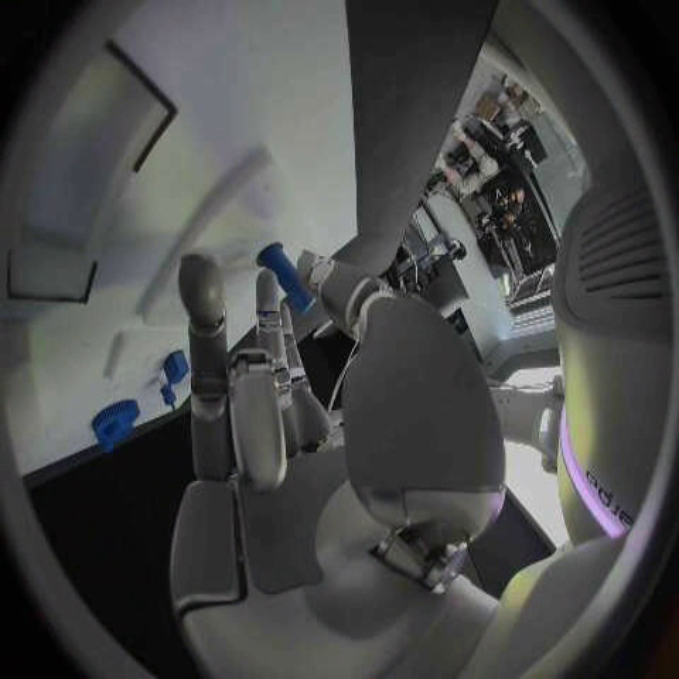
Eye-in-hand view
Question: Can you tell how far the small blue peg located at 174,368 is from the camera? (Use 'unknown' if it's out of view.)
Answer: 132 millimeters

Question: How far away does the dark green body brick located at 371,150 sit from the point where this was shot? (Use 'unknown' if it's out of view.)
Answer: unknown

